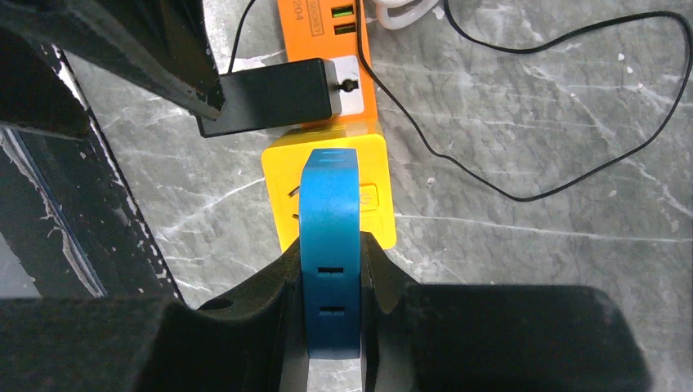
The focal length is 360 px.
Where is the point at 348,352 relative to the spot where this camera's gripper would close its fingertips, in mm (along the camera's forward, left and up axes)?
(-43, -4, -29)

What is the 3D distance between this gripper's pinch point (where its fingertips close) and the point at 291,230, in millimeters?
37

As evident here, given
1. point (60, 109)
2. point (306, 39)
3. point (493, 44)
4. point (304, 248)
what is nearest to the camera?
point (304, 248)

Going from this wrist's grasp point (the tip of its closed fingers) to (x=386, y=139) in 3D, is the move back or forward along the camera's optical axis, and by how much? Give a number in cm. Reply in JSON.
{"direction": "forward", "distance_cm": 10.3}

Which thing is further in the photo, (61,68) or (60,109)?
(61,68)

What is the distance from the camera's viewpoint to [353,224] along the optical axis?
9.4 cm

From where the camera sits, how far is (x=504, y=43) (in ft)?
0.76

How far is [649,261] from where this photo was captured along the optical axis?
26.8 cm

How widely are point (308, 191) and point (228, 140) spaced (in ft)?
0.61

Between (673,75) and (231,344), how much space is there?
12.07 inches

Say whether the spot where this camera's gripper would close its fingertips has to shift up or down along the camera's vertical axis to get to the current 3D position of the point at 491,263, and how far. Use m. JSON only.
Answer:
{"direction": "down", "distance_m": 0.035}

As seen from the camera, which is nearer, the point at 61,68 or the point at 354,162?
the point at 354,162

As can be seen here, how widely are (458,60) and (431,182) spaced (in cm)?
8.5

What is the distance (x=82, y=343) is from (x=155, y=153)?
0.27m

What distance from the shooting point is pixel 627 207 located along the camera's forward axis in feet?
0.84

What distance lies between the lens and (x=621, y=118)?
9.42 inches

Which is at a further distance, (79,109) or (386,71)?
(386,71)

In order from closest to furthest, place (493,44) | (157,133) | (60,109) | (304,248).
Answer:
1. (304,248)
2. (60,109)
3. (493,44)
4. (157,133)

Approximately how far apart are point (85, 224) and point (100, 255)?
1.11 inches

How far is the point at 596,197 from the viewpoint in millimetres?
256

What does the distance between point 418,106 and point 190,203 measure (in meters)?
0.19

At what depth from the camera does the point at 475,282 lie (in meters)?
0.28

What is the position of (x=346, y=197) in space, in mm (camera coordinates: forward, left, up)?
(95, 2, -1)

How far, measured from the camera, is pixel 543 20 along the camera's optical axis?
225mm

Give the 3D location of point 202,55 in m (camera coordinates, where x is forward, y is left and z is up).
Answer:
(0.118, 0.051, 0.047)

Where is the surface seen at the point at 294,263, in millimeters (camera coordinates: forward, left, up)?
(104, 17, -20)

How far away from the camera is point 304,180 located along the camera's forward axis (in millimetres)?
97
